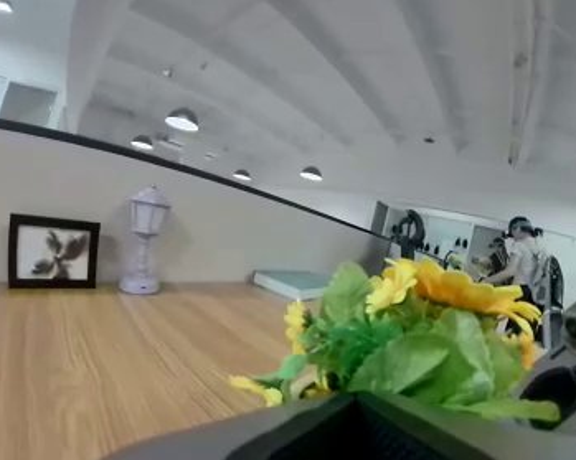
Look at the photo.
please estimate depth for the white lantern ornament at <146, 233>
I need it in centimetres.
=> 43
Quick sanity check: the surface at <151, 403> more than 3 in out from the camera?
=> yes
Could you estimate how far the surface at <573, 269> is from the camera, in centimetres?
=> 253
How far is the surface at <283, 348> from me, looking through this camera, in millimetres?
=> 319
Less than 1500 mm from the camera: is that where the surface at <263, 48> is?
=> no
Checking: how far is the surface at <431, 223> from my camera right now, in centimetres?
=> 527
